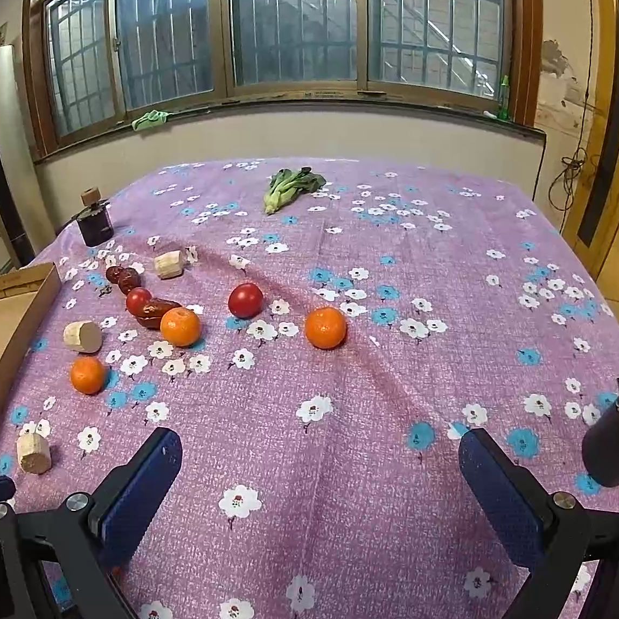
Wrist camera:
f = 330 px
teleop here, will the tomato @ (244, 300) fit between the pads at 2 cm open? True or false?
false
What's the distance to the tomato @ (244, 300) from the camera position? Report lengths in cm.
28.8 cm
